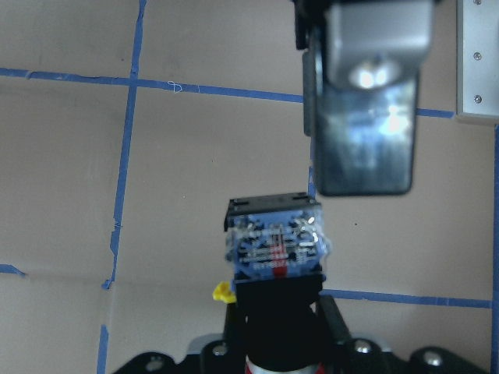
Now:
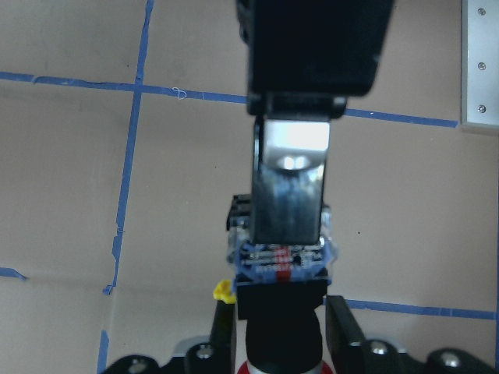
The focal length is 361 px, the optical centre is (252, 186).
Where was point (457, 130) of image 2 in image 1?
[453, 121]
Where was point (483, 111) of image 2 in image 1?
[479, 101]
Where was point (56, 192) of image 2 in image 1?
[53, 188]
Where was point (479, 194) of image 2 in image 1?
[475, 184]
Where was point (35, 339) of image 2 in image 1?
[35, 334]
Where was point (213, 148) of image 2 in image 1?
[209, 142]
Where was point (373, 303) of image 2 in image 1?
[370, 294]
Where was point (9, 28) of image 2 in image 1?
[2, 23]
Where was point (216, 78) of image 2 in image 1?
[211, 71]
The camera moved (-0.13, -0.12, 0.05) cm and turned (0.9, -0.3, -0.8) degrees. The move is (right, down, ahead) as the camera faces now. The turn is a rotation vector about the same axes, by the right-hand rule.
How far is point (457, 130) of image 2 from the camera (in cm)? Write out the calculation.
In image 1: (453, 121)
Lens distortion: small
With the camera's turn undone = (453, 121) rotated by (-0.9, 0.3, 0.8) degrees = (456, 129)
Parallax in x = 456 - 457 = -1 px, too small to triangulate
Depth by eye ~ 48.3 cm
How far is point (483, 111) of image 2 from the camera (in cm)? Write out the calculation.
In image 1: (479, 101)
Lens distortion: small
With the camera's turn undone = (479, 101) rotated by (-0.9, 0.3, 0.8) degrees = (482, 110)
Parallax in x = 482 - 483 = -1 px, too small to triangulate
Depth by eye ~ 48.0 cm
